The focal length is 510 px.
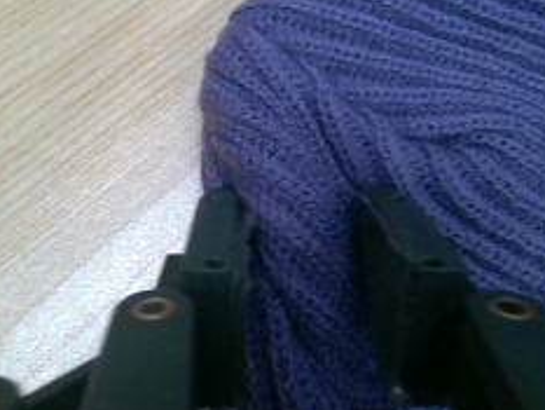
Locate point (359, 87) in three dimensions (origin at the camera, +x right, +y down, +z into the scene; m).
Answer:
(0.017, -0.023, 0.101)

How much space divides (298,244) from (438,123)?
0.038 metres

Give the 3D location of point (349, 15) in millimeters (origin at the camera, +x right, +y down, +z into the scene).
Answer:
(15, -38, 103)

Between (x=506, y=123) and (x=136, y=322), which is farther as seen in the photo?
(x=506, y=123)

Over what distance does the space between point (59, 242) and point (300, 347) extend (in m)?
0.062

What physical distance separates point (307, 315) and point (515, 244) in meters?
0.044

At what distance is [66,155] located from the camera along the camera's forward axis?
119 millimetres

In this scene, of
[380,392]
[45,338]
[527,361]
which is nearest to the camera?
[527,361]

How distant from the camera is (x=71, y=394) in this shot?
6.4 centimetres

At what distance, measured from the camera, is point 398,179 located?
98 mm

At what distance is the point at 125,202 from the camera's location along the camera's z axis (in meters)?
0.118

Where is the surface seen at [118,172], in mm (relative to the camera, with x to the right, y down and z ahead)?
(-37, -8, 120)

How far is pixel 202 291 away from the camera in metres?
0.072

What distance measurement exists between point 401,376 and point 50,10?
0.117 meters

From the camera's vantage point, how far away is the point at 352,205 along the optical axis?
0.096 meters

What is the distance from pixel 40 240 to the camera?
0.380 feet

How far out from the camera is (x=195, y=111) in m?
0.123

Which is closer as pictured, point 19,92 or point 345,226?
point 345,226

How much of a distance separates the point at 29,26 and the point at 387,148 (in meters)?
0.093

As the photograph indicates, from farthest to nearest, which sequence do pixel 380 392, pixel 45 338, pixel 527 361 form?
pixel 45 338 → pixel 380 392 → pixel 527 361

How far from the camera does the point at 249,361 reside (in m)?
0.090

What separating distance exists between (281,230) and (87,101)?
0.063 m

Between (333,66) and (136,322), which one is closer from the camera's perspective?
(136,322)
